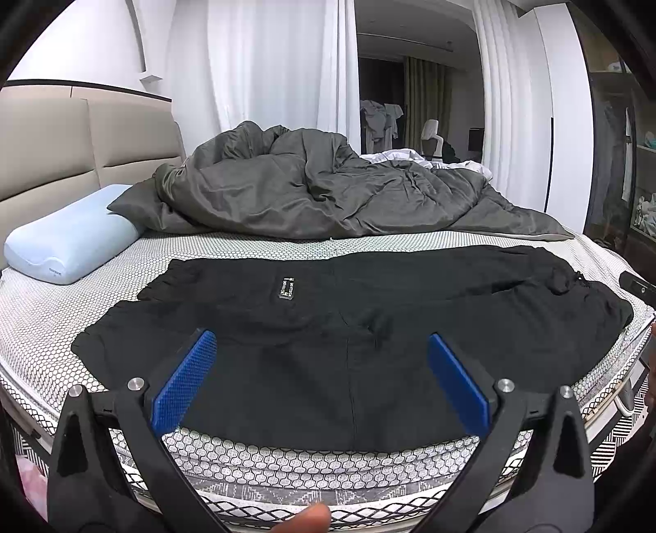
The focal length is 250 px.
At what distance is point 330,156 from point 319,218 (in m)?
0.37

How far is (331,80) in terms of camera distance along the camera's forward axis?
162.4 cm

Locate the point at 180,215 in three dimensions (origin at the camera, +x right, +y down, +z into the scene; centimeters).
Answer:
(-45.7, -14.6, 70.7)

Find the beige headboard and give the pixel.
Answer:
(82, 151)

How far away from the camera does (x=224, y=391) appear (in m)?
0.22

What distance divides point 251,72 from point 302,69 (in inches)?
17.02

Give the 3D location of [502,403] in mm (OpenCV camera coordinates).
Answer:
(57, 45, 54)

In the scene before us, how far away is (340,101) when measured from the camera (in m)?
1.70

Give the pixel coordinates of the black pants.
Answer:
(352, 328)

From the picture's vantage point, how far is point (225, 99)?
64.79 inches

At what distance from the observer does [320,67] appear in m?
1.64

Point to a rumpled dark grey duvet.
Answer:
(311, 189)

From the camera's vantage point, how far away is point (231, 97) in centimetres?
165.6

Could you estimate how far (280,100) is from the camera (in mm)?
1764

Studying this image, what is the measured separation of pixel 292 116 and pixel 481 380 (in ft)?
7.12

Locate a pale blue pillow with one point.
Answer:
(69, 243)

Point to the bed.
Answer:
(286, 463)

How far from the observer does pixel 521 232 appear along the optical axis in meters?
0.69
